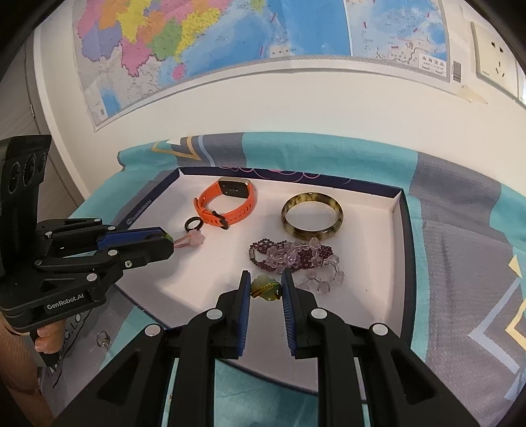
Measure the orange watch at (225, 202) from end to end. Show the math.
Physical size ≈ 6.6 cm
Edge pixels: (202, 220), (251, 184)
Size in pixels = √((251 - 202)² + (220 - 184)²) = 61 px
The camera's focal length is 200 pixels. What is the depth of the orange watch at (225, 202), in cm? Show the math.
Distance from the camera = focal length × physical size / size in pixels = 200 × 6.6 / 61 = 21.6 cm
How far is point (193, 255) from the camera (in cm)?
18.9
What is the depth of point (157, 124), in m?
0.355
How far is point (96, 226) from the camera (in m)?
0.127
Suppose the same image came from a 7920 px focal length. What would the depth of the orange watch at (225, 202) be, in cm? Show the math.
Distance from the camera = focal length × physical size / size in pixels = 7920 × 6.6 / 61 = 856.9 cm
